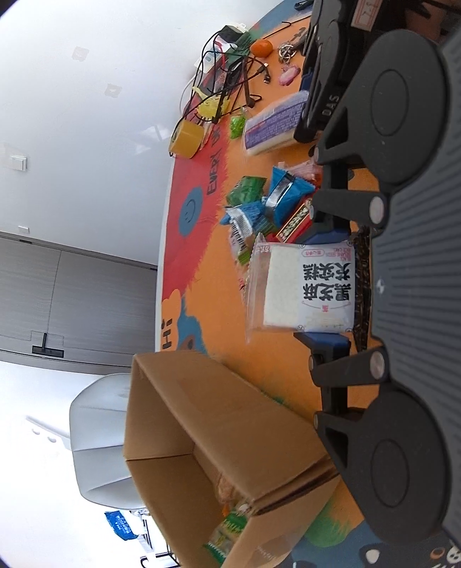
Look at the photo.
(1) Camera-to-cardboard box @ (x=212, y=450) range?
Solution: 12.3 cm
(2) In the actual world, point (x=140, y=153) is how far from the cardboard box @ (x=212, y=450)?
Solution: 110.9 cm
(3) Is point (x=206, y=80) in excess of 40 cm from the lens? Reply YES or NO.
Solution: YES
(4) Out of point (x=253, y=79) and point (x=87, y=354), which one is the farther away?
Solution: Point (x=87, y=354)
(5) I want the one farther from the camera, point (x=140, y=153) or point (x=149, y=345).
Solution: Point (x=149, y=345)
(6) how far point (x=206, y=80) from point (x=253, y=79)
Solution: 33.4 cm
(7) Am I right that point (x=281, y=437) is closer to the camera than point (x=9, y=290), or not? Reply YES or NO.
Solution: YES
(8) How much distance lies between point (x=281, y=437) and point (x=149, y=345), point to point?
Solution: 183.4 cm
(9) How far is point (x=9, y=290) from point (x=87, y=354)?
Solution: 71.0 cm
